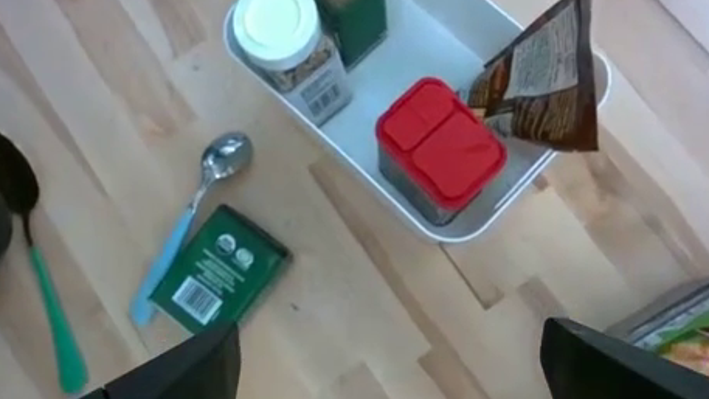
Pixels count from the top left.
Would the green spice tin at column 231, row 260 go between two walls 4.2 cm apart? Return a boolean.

False

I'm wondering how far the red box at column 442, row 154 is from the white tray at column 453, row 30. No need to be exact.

14 cm.

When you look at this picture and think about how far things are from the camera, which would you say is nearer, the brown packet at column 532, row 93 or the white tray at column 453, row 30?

The brown packet.

